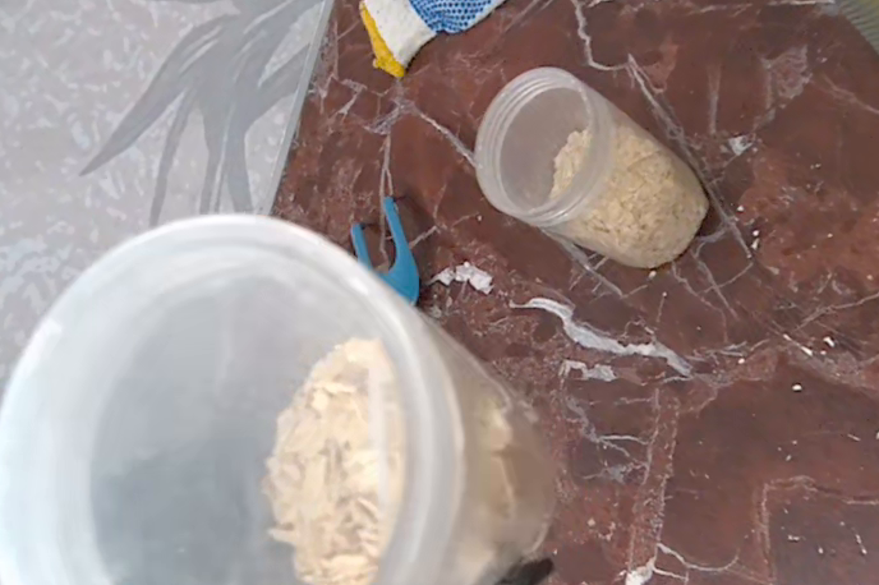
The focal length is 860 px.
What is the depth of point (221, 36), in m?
0.711
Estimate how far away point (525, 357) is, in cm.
51.8
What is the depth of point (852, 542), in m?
0.393
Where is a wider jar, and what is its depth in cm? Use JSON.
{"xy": [571, 166], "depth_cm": 39.2}
